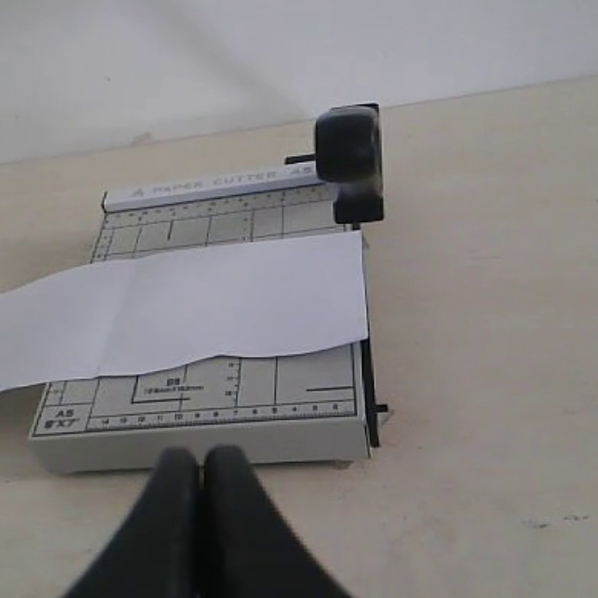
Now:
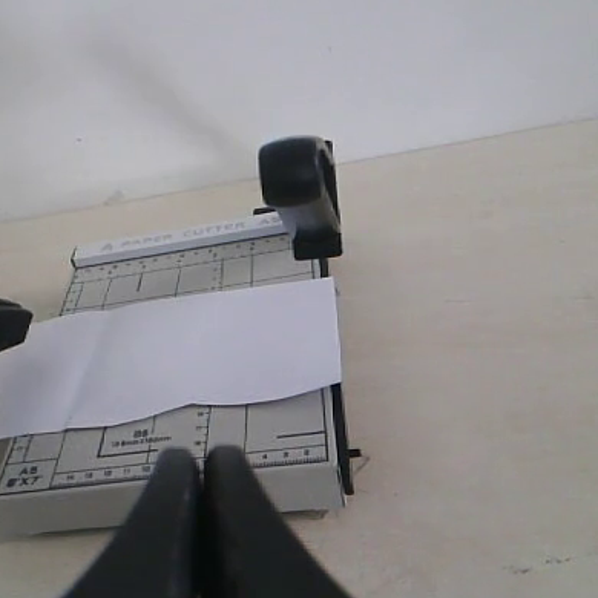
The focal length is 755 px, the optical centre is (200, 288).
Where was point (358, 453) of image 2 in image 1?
[385, 408]
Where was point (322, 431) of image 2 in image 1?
[351, 386]
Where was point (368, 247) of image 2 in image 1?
[399, 199]
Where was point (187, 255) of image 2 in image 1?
[218, 203]
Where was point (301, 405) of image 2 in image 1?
[329, 359]
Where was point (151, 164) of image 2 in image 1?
[180, 106]
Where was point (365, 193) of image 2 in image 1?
[398, 143]
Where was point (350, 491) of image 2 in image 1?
[376, 443]
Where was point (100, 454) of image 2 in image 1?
[134, 400]
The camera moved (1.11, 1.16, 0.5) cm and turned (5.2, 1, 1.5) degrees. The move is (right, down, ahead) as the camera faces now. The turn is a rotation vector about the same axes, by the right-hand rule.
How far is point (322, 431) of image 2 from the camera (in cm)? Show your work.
In image 1: (351, 386)
Lens distortion: small
Without the rotation = (351, 386) rotated by (-5.2, -1, -1.5) degrees = (343, 452)
Parallax in x = 343 − 322 = 21 px
Pixels from centre = 343 − 200 = 143 px
Depth = (focal length × move right − pixels from centre × move ahead) / parallax = (755 × 1.11 − 143 × 0.5) / 21 = (838.05 − 71.5) / 21 = 766.55 / 21 = 36.5 cm
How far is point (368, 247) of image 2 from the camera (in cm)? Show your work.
In image 1: (399, 199)
Lens distortion: small
Without the rotation = (399, 199) rotated by (-5.2, -1, -1.5) degrees = (382, 263)
Parallax in y = 263 − 247 = 16 px
Pixels from centre = 263 − 288 = -25 px
Depth = (focal length × move down − pixels from centre × move ahead) / parallax = (755 × 1.16 − (-25) × 0.5) / 16 = (875.8 − (-12.5)) / 16 = 888.3 / 16 = 55.5 cm
